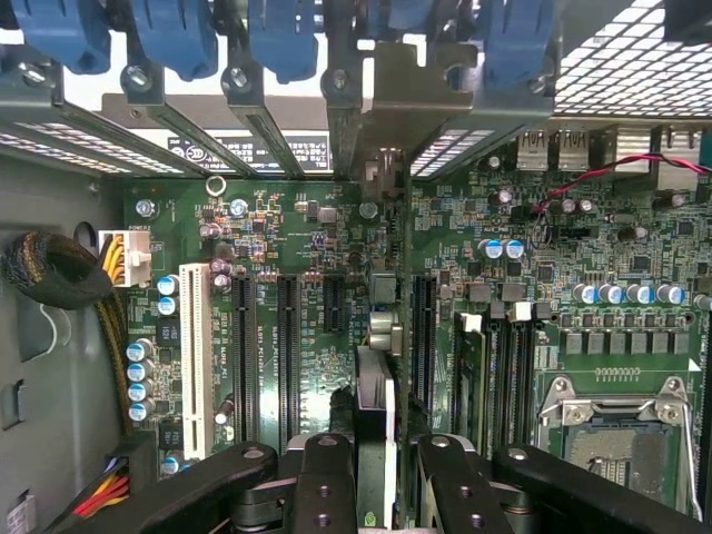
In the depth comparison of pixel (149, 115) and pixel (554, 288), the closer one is pixel (149, 115).
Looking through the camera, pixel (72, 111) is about 95 mm away.
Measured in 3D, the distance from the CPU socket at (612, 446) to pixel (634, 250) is 95 mm.
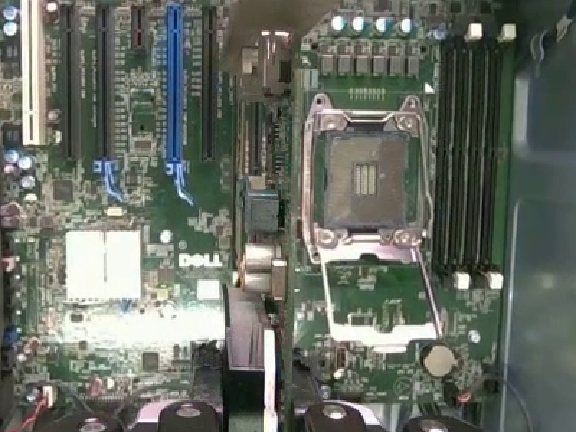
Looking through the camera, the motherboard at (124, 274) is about 334 mm away.
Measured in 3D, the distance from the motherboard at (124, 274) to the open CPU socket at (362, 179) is 155 mm.
